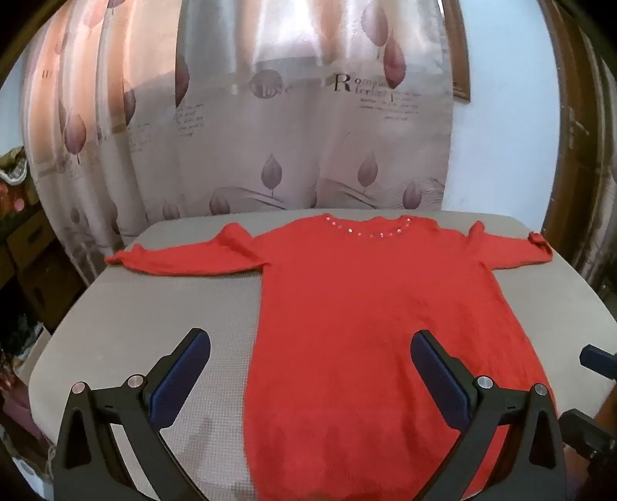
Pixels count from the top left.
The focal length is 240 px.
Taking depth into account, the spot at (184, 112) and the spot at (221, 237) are 33.2 cm apart.
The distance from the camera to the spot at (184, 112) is 42.6 cm.
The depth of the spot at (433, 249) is 39.1 cm.
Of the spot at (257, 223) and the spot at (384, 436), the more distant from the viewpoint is the spot at (257, 223).
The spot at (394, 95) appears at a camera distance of 42.4 cm.
